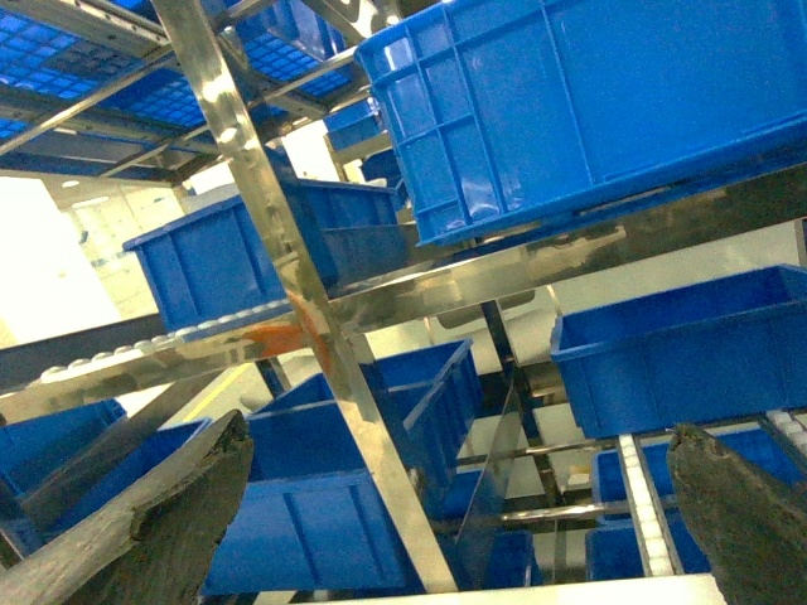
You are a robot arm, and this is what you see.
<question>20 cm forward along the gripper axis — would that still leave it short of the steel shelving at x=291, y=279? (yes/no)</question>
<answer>yes</answer>
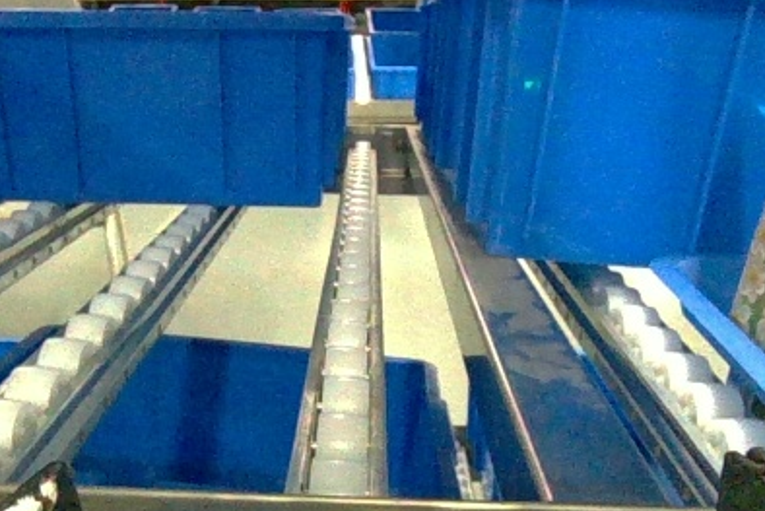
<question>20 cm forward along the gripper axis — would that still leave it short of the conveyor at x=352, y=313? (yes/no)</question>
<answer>yes</answer>
